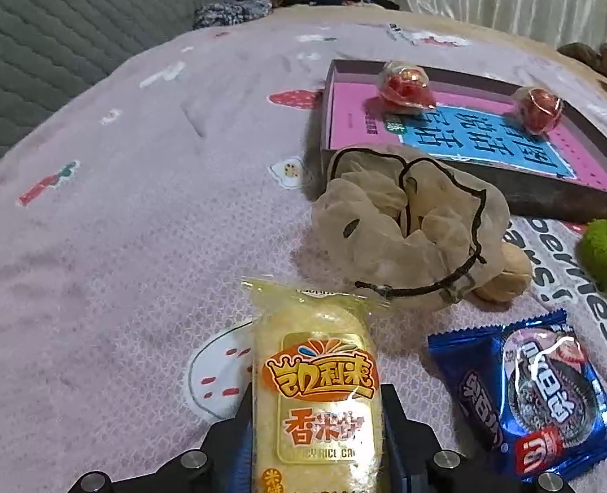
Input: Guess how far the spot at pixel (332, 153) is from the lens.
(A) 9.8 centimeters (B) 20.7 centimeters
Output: B
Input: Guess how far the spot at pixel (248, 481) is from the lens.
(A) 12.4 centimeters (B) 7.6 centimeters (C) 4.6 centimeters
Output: B
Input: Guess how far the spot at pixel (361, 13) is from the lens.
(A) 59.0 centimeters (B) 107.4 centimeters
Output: B
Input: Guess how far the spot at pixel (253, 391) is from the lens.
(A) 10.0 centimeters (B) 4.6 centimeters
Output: A
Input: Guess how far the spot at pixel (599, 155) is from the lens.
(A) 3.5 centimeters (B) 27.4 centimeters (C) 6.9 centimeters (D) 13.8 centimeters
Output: B
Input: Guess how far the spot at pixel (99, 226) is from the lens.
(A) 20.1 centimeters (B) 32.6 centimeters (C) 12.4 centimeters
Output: A
